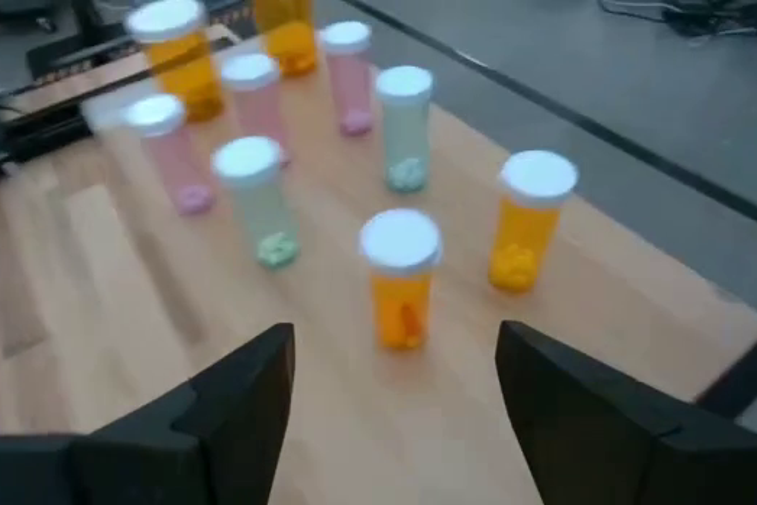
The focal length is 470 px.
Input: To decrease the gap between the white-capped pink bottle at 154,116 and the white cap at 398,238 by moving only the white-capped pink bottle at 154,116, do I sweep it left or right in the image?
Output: Right
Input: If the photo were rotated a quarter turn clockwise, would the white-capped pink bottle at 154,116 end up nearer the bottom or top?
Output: Top
